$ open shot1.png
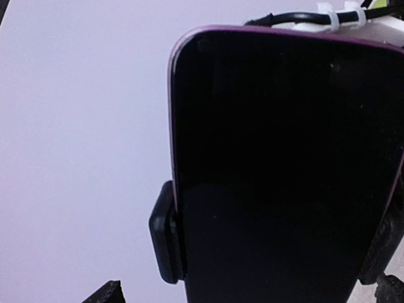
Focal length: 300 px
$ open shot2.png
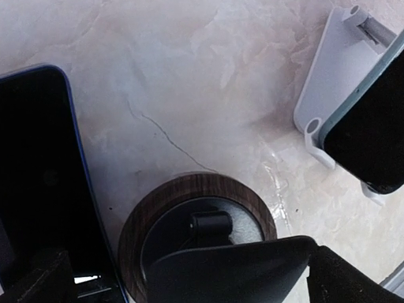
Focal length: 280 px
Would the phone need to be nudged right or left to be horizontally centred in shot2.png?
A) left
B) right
B)
